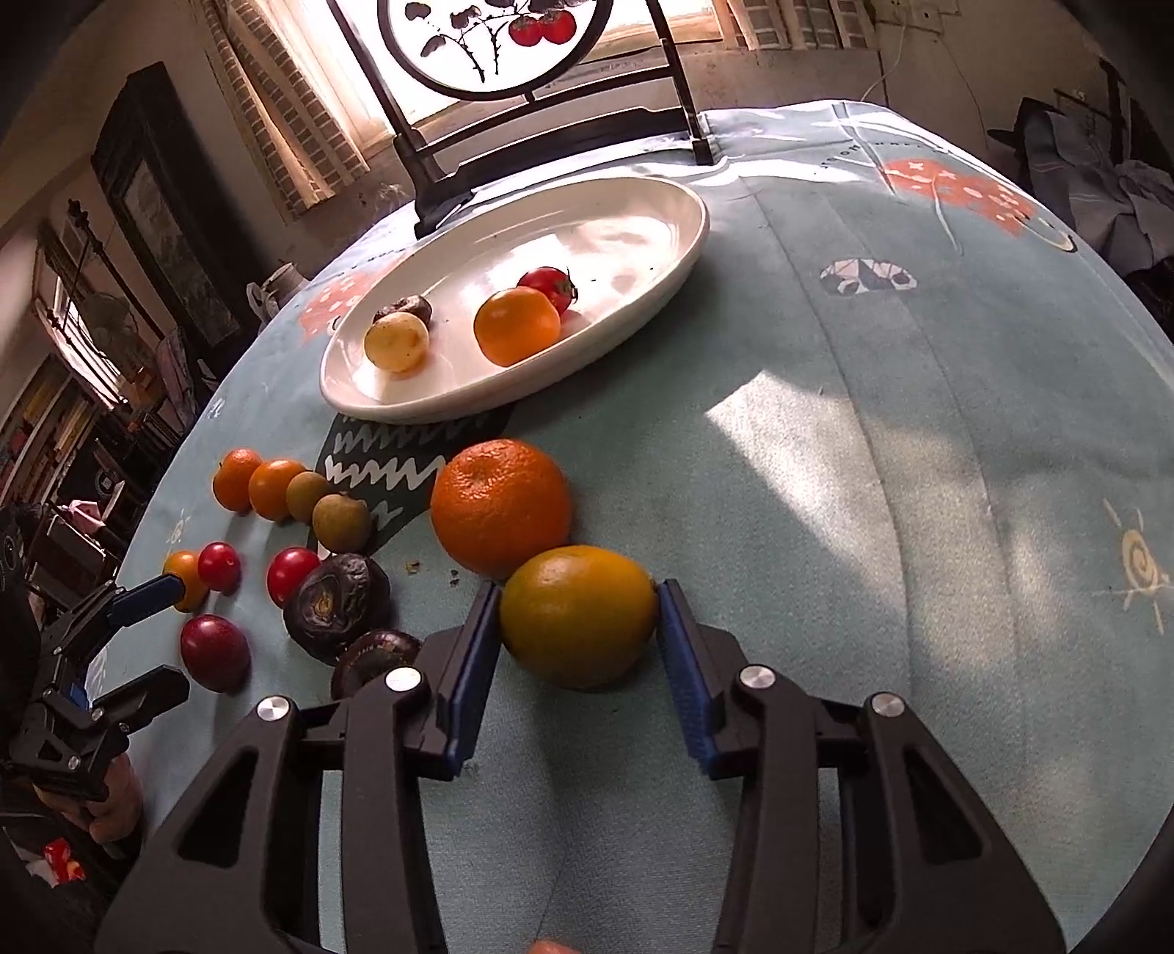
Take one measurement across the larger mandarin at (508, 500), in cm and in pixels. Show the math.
True size ≈ 4.5 cm
Endpoints: (438, 541), (561, 470)
Size in pixels = √((561 − 438)² + (541 − 470)²) = 142 px
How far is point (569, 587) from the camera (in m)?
0.10
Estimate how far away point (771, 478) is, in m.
0.13
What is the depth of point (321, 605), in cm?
14.7
